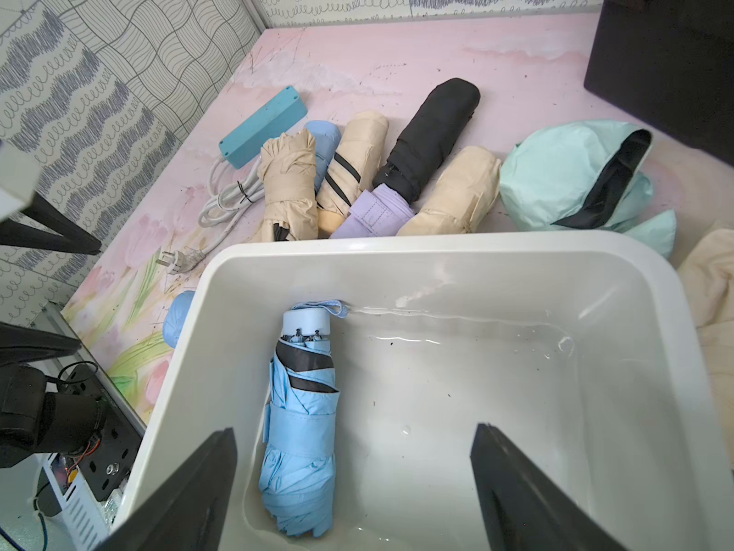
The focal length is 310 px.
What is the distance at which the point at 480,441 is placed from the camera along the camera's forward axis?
0.306 ft

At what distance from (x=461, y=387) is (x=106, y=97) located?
73.7 centimetres

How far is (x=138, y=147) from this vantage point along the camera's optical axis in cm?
60.2

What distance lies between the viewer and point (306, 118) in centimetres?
52.0

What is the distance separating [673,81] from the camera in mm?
281

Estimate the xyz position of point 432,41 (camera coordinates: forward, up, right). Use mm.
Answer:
(492, 350, 104)

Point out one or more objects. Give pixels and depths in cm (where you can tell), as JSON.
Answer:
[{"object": "toolbox", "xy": [687, 85], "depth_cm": 27.4}, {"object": "umbrella", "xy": [178, 317]}]

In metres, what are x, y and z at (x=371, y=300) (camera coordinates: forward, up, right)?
(0.281, -0.021, 0.003)

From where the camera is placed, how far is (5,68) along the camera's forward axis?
0.426m

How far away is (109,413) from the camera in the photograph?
1.290ft

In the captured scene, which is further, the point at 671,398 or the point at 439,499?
the point at 439,499

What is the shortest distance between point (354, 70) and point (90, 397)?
61.2 cm

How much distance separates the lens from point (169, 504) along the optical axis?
63 millimetres

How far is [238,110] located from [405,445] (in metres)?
0.628

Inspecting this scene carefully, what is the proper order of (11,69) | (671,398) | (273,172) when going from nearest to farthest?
(671,398), (273,172), (11,69)

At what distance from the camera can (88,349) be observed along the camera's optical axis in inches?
18.49

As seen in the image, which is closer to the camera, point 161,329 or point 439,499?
point 439,499

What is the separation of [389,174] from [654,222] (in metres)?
0.236
